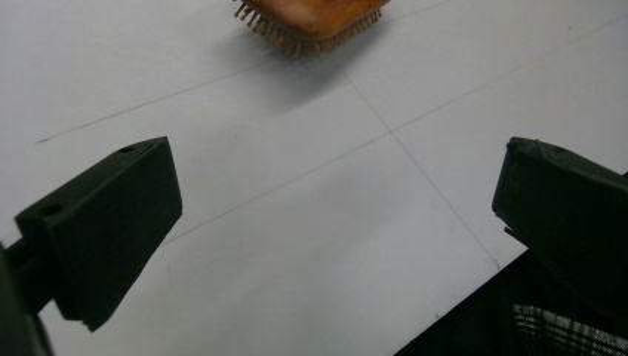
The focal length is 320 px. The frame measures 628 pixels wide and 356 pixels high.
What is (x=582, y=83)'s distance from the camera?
268 millimetres

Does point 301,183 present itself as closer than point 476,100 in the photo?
Yes

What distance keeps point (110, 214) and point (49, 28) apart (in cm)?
24.7

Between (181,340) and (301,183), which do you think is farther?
(301,183)

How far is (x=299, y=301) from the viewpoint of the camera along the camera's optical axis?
167 mm

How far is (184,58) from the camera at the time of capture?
231 millimetres

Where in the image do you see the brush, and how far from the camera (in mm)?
(311,18), 194 mm

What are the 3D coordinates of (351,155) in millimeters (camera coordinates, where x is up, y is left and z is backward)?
(15, -25, -211)

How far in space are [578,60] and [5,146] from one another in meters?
0.431

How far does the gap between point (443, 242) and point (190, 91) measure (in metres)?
0.191

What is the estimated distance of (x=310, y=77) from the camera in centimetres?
23.7

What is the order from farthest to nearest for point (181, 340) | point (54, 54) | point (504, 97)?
point (504, 97) > point (54, 54) > point (181, 340)

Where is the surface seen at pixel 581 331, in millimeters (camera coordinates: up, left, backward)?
(-81, -142, -169)

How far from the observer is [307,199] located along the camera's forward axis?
0.633ft

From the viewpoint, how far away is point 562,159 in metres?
0.072

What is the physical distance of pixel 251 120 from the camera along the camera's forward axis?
213 mm

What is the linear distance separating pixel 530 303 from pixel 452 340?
0.173ft

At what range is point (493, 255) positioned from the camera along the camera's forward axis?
19.1 centimetres
